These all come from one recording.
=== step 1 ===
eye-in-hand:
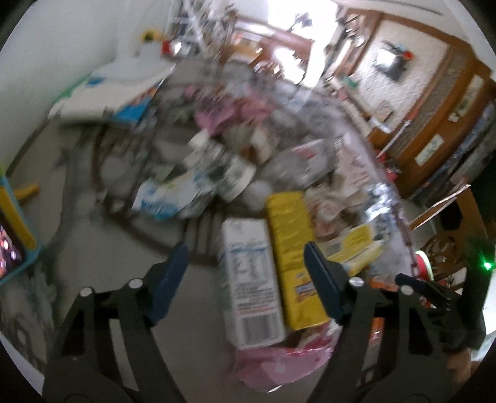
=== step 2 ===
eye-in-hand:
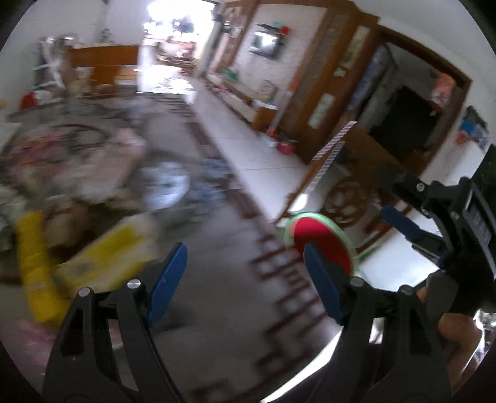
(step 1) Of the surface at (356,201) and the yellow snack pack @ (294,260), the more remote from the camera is the surface at (356,201).
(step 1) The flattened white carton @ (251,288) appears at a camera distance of 13.4 centimetres.
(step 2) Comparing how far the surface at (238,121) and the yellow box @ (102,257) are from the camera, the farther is the surface at (238,121).
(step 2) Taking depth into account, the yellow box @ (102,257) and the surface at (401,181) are 27.0 centimetres apart.
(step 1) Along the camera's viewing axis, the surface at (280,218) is 17.6 centimetres out.
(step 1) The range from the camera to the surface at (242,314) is 12.1 centimetres.
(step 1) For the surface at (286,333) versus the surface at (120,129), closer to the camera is the surface at (286,333).
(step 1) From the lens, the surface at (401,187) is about 186.6 centimetres away.
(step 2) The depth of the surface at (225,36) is 333.2 centimetres.
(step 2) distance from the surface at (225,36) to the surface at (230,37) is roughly 28.8 centimetres
